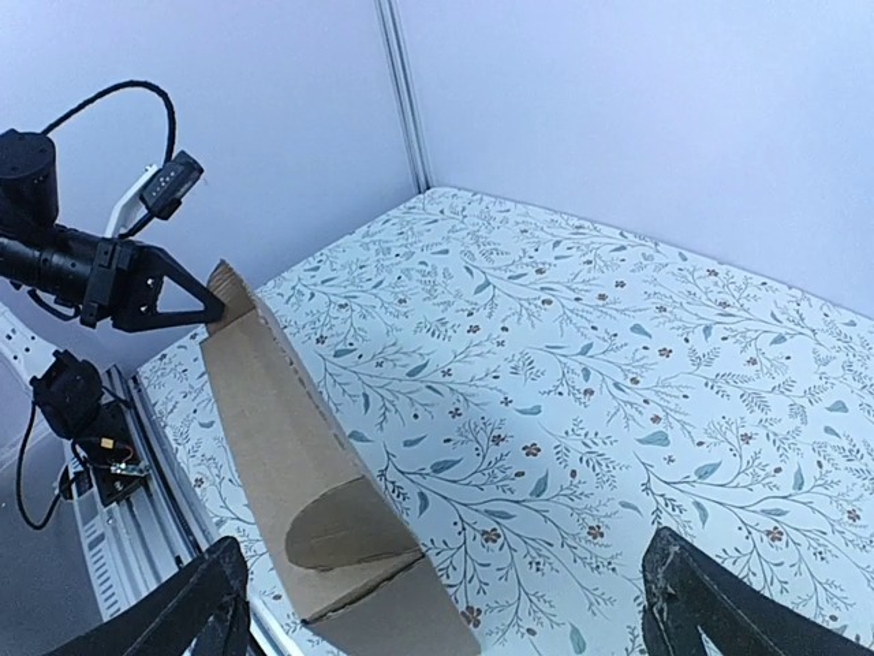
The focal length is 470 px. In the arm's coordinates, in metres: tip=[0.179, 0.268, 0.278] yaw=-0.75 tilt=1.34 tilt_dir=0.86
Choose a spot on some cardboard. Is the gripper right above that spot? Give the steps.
Cardboard: pixel (362, 584)
Going straight down, the gripper lands: below the image
Offset right in the image ≈ -0.050 m
Offset up in the image ≈ 0.027 m
Image right, in the arm's axes = (cos(yaw), sin(yaw)) = (cos(-0.75), sin(-0.75)) = (0.732, -0.682)
Image up, in the arm's axes = (-sin(yaw), cos(yaw)) = (0.682, 0.732)
Move = offset right × image right + offset up × image up = -0.050 × (0.732, -0.682) + 0.027 × (0.682, 0.732) = (-0.018, 0.054) m
Target = tip + move = (0.179, 0.268) + (-0.018, 0.054) = (0.161, 0.322) m
Length of the move = √((-0.018)² + 0.054²) = 0.057 m
Lined up (within 0.02 m)? 0.057 ≥ 0.02, so no
